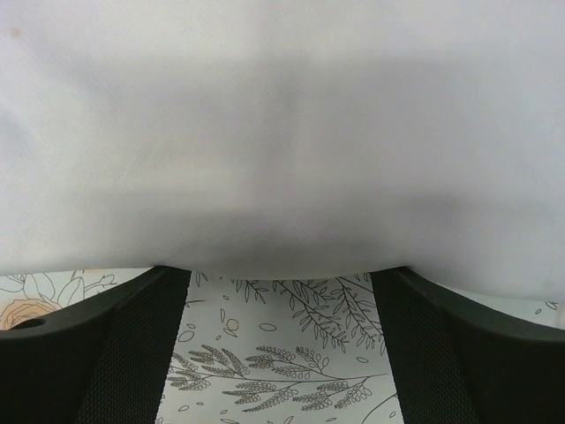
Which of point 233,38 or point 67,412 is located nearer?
point 67,412

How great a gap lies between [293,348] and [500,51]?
145 millimetres

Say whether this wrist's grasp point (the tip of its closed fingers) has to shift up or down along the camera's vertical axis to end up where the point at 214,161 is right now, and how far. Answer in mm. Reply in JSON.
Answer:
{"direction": "up", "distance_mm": 38}

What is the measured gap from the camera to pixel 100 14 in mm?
117

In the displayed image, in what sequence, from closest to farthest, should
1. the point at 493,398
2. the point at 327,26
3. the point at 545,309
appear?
the point at 493,398 < the point at 327,26 < the point at 545,309

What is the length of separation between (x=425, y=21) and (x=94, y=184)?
12.8cm

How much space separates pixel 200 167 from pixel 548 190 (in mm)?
126

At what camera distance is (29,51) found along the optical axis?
11.7 cm

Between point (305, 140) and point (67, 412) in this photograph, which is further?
point (305, 140)

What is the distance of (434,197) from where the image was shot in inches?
4.88

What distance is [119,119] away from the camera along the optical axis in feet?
0.392

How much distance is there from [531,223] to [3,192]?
19.2 centimetres

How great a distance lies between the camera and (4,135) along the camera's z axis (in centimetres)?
12.0

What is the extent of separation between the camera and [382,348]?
0.528 ft

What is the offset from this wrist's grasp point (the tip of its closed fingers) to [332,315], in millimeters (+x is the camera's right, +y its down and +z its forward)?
(24, 27, 9)

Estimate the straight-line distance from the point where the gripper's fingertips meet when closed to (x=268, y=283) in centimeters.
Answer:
1.4

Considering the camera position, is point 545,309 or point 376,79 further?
point 545,309

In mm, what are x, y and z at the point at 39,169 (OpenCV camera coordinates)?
(-86, -17, 121)

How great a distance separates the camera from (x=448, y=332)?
8.0 centimetres

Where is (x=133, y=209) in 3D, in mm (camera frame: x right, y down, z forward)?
(-52, -2, 122)

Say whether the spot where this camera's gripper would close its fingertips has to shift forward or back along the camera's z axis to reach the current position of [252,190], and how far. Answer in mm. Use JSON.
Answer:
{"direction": "back", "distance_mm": 28}

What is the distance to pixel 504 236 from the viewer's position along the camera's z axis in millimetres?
129

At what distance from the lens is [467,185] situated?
0.124 meters

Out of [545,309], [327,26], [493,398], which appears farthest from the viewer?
[545,309]

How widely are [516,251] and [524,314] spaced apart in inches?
1.73

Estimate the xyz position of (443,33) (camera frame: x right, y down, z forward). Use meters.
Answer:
(0.055, -0.063, 0.118)
